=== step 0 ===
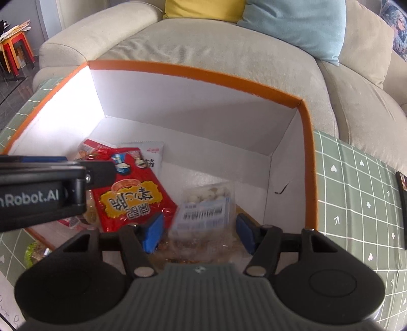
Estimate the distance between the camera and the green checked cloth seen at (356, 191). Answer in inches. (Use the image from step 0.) 10.2
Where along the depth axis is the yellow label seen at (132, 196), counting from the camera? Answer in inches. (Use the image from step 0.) 7.1
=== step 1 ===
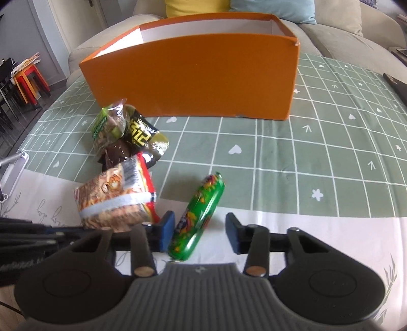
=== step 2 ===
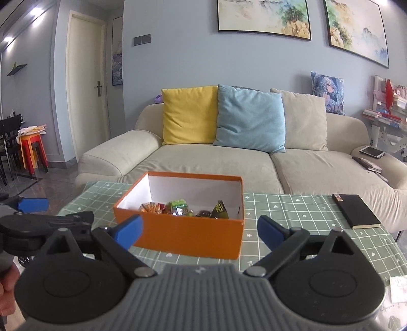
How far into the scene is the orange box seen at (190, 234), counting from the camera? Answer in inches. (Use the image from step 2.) 15.2
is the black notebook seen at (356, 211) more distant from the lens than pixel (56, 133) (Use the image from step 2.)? No.
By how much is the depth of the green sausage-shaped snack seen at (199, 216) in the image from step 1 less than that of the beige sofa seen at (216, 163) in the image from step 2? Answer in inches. 30.6
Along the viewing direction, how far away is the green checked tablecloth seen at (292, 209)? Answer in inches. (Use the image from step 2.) 22.6
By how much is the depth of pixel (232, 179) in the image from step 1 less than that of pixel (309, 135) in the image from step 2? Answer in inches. 35.4
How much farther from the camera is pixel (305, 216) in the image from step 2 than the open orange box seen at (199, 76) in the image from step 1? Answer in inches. 12.8
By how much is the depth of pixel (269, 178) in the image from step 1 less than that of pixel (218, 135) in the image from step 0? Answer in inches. 3.0
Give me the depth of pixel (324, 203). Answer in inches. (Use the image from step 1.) 6.5
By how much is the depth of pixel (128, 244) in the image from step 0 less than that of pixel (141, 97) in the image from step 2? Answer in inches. 58.4
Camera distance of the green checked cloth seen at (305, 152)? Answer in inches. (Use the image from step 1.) 7.9
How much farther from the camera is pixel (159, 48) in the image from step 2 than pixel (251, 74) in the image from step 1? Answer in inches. 46.1
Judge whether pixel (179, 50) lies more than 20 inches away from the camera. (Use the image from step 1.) No.
